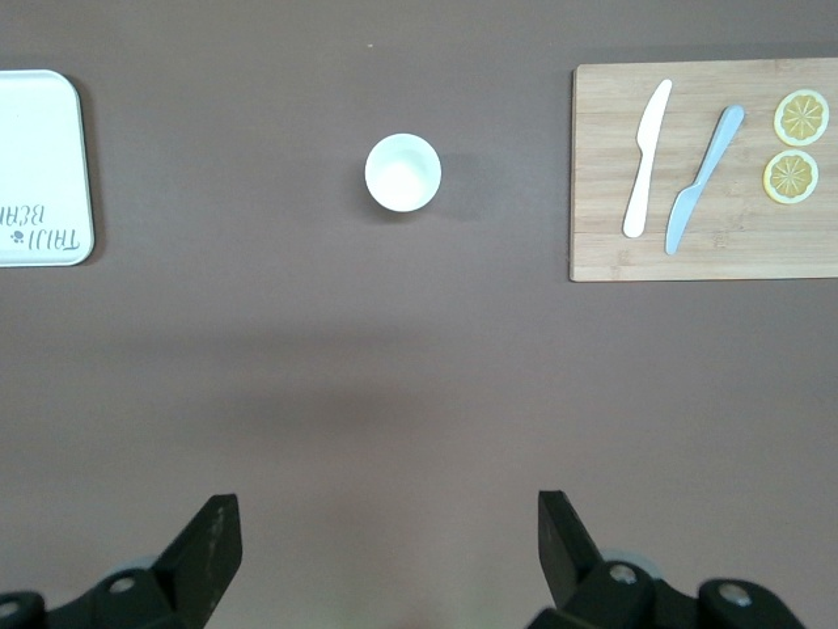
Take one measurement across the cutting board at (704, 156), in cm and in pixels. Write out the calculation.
Actual size ≈ 23.6 cm
Edges: (704, 62), (704, 278)
Size in pixels = 278 - 62 = 216 px
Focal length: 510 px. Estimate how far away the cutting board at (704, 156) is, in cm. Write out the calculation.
Depth = focal length * actual size / size in pixels = 510 * 23.6 / 216 = 55.7 cm
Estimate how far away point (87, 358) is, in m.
0.62
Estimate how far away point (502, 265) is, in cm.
59.6
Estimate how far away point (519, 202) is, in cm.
58.6
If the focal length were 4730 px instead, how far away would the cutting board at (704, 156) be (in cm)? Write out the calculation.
Depth = focal length * actual size / size in pixels = 4730 * 23.6 / 216 = 516.8 cm
